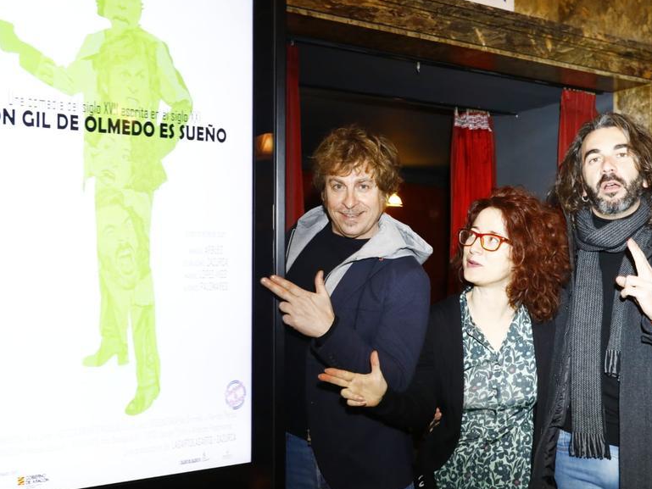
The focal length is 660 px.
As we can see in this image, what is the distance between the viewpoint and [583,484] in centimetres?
181

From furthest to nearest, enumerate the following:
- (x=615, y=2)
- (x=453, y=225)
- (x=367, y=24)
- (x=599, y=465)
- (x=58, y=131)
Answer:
(x=453, y=225), (x=615, y=2), (x=367, y=24), (x=599, y=465), (x=58, y=131)

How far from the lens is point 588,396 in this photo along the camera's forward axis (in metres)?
1.77

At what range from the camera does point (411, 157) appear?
746cm

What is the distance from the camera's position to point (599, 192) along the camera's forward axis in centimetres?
184

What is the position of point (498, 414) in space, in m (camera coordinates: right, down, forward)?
(0.50, 0.49, 1.86)

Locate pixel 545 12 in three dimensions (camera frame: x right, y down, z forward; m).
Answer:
(1.04, -1.10, 3.09)

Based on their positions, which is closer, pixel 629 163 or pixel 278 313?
pixel 278 313

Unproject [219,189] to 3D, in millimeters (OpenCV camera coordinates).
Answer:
(-221, -114, 1365)

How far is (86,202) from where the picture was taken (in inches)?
49.0

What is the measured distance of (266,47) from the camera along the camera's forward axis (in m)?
1.41

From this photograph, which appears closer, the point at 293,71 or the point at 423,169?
the point at 293,71

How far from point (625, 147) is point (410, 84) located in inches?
130

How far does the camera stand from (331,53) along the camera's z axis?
414 centimetres

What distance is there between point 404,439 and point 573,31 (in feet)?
7.37

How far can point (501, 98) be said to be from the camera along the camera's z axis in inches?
216

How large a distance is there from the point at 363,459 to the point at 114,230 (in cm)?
93

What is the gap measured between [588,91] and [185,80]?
394 cm

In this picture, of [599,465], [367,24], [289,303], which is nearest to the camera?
[289,303]

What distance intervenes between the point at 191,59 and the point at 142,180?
0.27 metres

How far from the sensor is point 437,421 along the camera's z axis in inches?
75.6

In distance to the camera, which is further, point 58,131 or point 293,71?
point 293,71

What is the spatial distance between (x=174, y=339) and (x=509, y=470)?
3.51 feet
